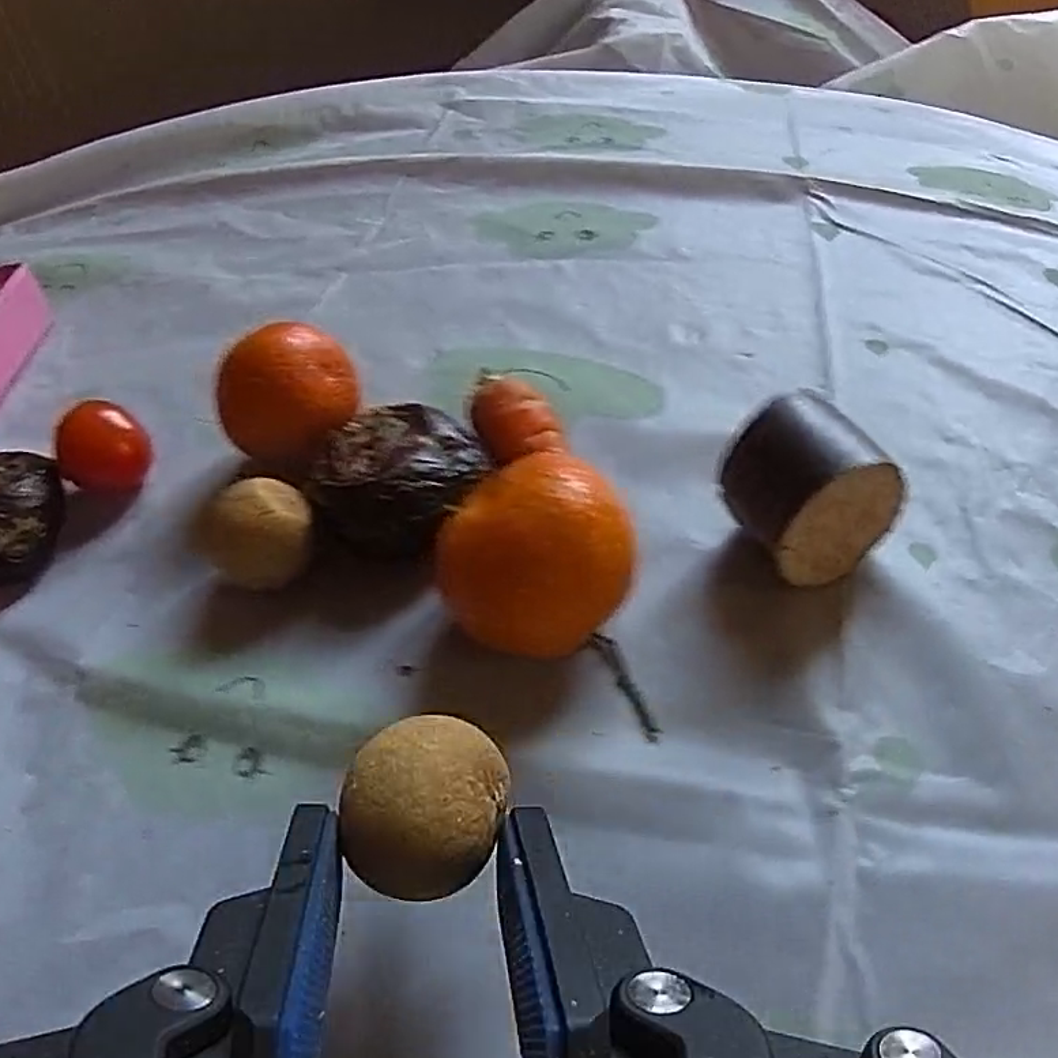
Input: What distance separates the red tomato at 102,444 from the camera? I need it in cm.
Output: 21.6
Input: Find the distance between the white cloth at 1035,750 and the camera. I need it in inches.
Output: 5.2
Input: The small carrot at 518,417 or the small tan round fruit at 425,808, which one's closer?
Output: small tan round fruit
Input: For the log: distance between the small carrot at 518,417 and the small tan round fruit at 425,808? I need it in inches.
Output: 4.3
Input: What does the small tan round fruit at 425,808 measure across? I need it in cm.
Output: 2.3
